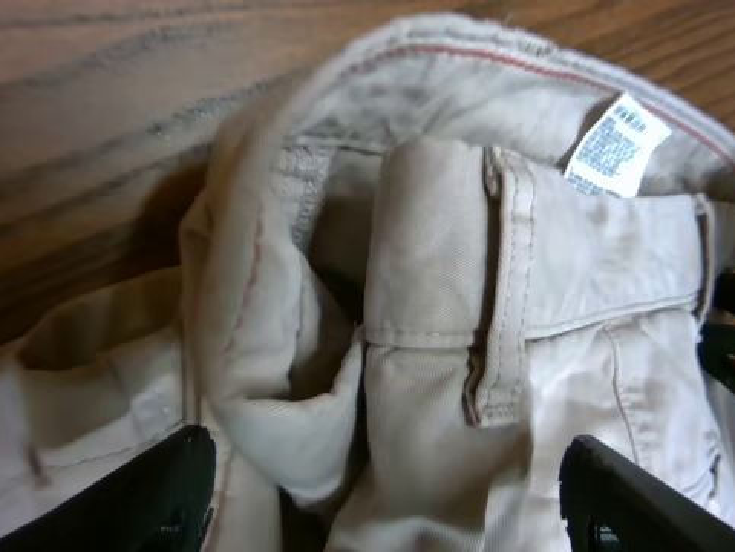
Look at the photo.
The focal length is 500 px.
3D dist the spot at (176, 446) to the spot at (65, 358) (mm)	51
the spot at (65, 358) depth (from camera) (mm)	117
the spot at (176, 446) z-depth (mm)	85
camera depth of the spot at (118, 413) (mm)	115
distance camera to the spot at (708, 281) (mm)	179
